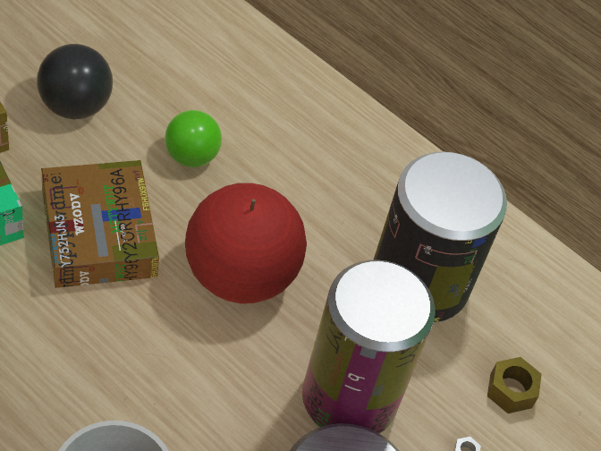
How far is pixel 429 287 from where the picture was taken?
879 mm

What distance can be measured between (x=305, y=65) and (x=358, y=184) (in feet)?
0.416

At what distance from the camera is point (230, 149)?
39.01 inches

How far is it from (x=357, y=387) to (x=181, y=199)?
234mm

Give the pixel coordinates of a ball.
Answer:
(193, 138)

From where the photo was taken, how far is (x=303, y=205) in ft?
3.177

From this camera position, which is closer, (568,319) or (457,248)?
(457,248)

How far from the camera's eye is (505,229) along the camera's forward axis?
3.220 feet

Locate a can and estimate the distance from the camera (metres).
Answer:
[368, 344], 0.761 metres

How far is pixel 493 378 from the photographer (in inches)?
34.82

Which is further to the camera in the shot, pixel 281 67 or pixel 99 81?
pixel 281 67

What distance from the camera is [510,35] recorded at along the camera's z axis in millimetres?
2176

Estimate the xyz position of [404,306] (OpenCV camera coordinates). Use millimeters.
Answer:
(63, 49, 777)

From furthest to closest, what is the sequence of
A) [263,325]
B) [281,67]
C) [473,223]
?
1. [281,67]
2. [263,325]
3. [473,223]

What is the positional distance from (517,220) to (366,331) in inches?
10.53

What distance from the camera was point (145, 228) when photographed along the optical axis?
90.3 cm

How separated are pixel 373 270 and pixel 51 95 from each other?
30.6 cm

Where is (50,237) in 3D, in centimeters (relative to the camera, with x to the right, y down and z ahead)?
(-17.3, 0.8, 88.9)

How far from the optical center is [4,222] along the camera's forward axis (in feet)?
2.922
